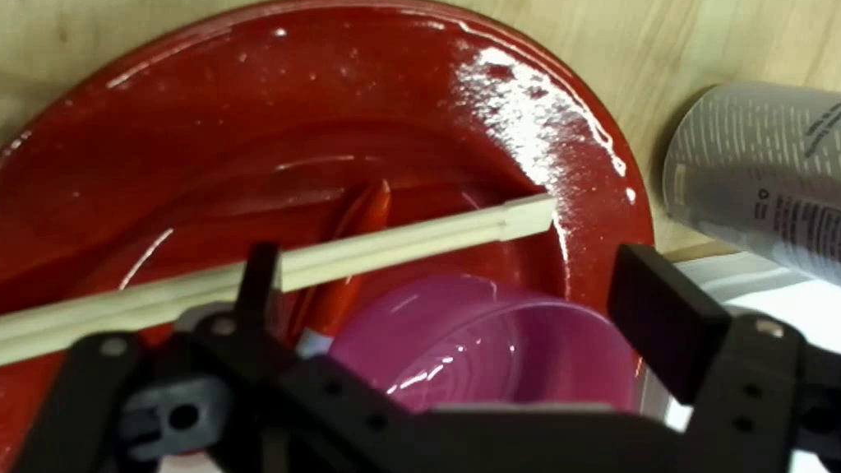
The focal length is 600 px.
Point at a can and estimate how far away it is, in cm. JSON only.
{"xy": [771, 173], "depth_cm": 20.7}
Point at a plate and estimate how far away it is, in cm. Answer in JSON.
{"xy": [270, 82], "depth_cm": 15.9}
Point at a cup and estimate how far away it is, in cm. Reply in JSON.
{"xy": [483, 345], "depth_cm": 23.4}
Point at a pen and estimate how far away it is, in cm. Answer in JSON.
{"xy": [336, 306], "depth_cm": 19.5}
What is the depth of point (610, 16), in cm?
21.6
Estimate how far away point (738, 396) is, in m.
0.09
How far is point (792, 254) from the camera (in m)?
0.21
